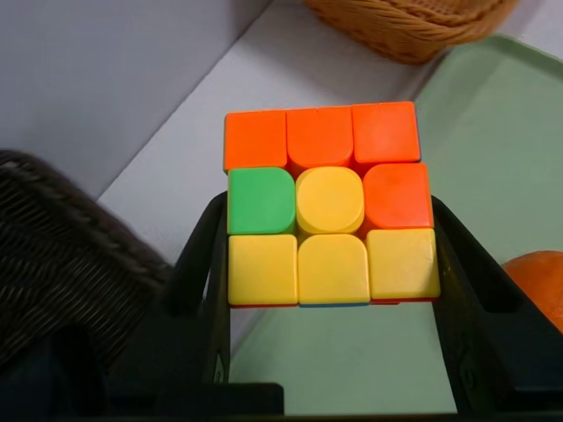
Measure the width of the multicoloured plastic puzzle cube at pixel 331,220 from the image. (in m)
0.059 meters or so.
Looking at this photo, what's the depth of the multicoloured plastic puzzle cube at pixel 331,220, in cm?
10.8 centimeters or so.
